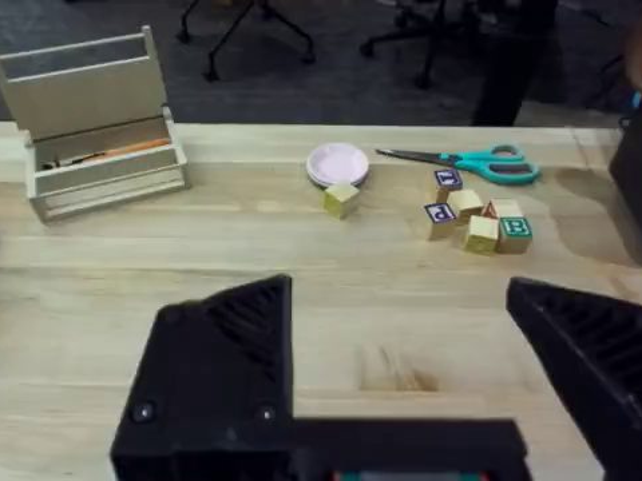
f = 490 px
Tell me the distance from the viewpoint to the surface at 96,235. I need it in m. Roughly 0.562 meters.
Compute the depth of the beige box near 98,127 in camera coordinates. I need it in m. Roughly 0.628 meters.
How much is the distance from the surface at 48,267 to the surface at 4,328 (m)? Roughly 0.080 meters.
